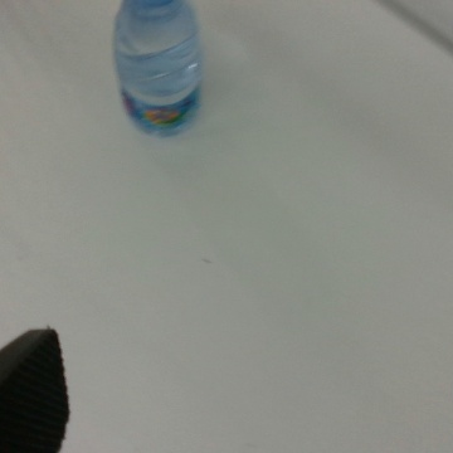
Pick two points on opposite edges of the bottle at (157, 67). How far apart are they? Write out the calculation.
Actual size ~ 6.6 cm
Edge pixels: (116, 67), (201, 67)
Size in the image = 201 - 116 = 85 px
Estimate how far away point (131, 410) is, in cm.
41.0
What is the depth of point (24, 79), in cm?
47.9
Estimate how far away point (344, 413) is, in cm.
42.4
